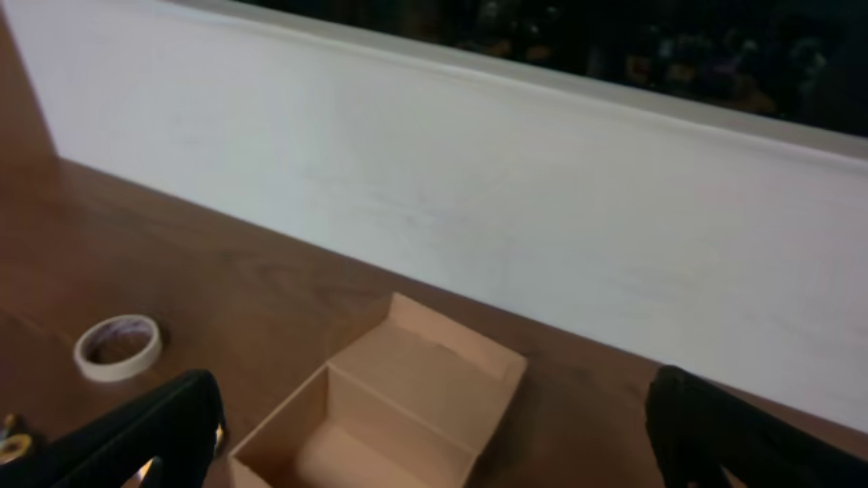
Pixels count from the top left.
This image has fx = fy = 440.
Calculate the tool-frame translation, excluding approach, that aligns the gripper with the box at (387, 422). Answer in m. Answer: Left by 0.049 meters, down by 0.306 meters.
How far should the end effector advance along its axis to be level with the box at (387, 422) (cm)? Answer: 28.1 centimeters.
